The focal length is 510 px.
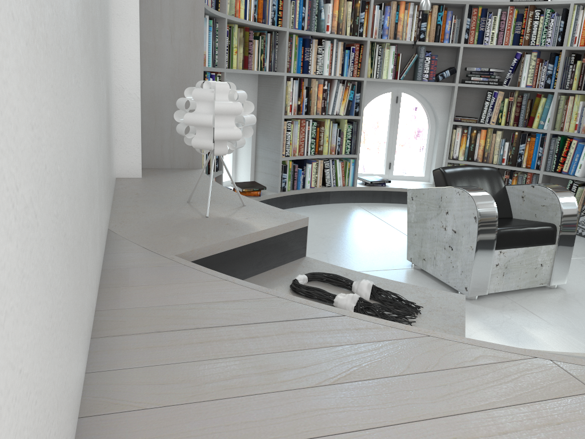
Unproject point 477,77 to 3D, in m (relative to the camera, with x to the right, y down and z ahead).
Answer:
(1.85, -1.27, 5.06)

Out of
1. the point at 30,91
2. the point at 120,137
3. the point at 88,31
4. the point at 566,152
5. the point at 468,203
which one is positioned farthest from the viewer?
the point at 566,152

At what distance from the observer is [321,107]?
4950mm

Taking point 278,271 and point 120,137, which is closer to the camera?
point 278,271

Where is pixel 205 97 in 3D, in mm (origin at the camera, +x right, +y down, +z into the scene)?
(-331, -406, 1925)

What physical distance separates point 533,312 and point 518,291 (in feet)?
0.98

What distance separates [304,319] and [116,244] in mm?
749

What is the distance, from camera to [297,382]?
0.96m

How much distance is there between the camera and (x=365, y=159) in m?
31.9

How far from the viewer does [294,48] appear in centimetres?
465

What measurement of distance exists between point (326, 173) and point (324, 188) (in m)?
0.16

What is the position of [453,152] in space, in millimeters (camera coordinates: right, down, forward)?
(1673, -540, 5269)

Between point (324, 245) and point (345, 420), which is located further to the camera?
point (324, 245)

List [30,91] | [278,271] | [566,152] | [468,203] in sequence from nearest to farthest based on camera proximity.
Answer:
[30,91] → [278,271] → [468,203] → [566,152]

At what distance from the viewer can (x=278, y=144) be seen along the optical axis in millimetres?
4712

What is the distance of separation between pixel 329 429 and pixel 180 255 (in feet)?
2.93

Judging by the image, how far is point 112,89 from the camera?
2.34m

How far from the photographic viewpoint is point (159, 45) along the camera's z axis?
2771 mm

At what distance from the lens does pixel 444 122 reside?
551 centimetres

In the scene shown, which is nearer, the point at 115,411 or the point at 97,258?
the point at 115,411

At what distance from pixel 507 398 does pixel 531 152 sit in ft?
14.8

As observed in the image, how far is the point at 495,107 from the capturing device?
16.5ft

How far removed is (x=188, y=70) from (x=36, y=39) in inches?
94.6
